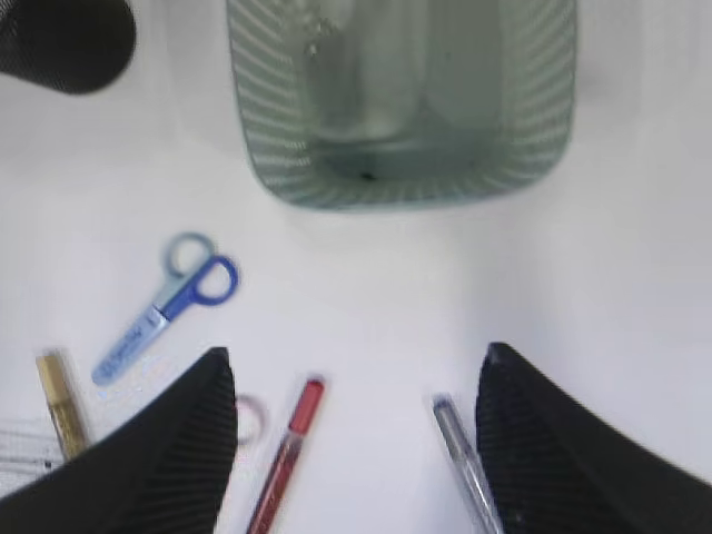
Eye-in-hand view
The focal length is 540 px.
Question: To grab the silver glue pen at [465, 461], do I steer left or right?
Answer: right

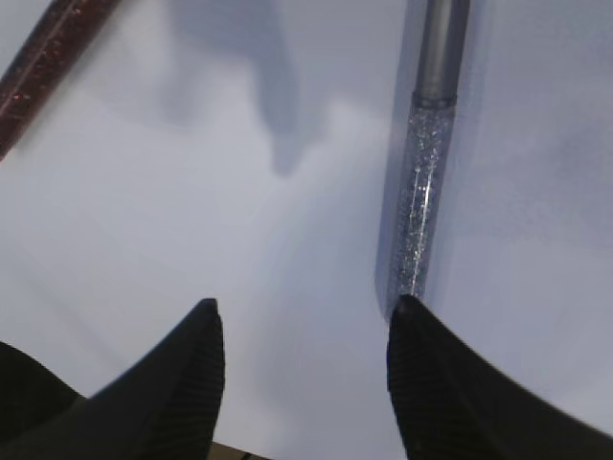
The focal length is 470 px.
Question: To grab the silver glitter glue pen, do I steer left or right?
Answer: right

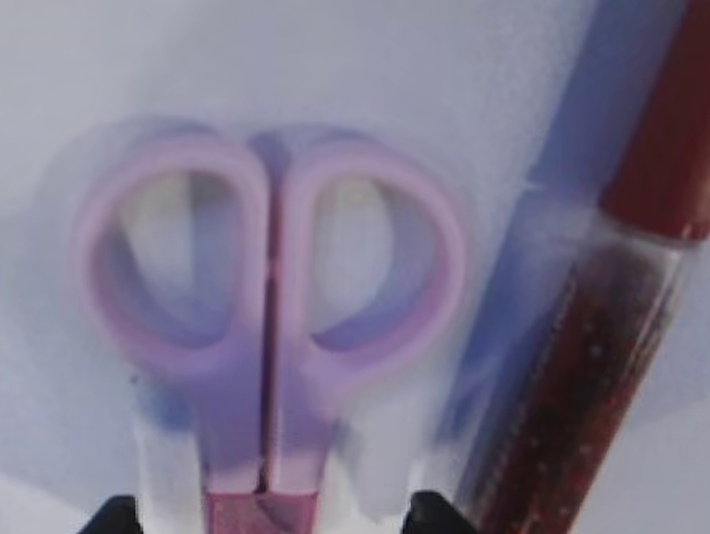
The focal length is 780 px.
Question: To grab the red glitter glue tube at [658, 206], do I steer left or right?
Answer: right

